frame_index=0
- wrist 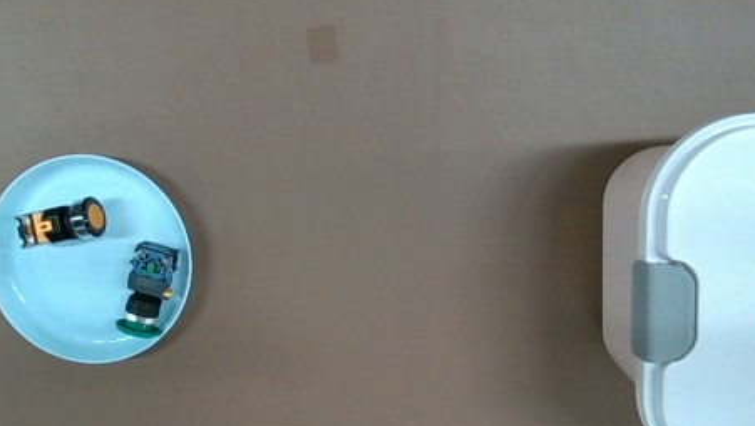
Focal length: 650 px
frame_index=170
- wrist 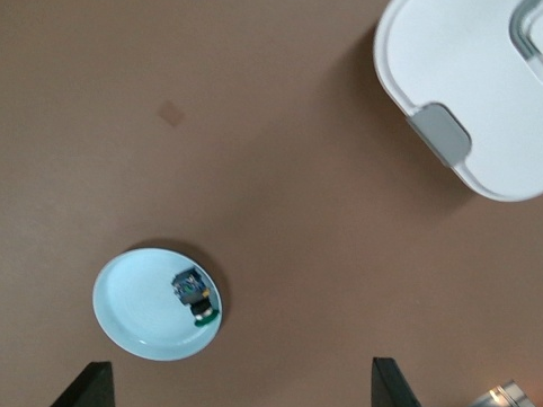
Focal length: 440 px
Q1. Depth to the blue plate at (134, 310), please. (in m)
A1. 0.648

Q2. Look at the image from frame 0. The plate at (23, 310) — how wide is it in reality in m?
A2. 0.187

